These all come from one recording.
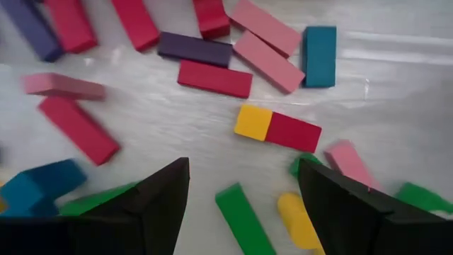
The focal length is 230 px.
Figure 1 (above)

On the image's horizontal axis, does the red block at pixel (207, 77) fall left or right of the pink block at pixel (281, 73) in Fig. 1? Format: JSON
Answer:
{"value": "left"}
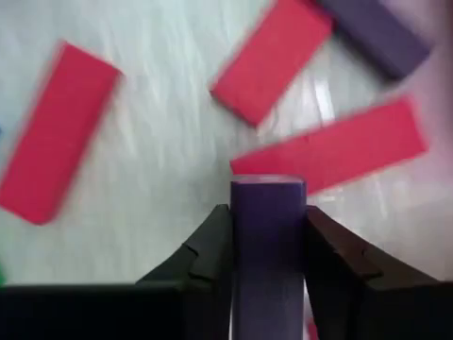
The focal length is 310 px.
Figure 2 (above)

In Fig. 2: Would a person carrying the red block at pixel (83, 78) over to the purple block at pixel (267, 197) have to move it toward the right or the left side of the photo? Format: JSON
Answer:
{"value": "right"}
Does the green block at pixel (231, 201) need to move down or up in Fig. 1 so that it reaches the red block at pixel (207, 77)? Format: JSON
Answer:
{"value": "up"}
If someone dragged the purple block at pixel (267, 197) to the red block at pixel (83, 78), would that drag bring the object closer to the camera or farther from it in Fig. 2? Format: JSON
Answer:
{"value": "farther"}
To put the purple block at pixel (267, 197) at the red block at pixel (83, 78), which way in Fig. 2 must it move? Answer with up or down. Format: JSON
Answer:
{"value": "up"}
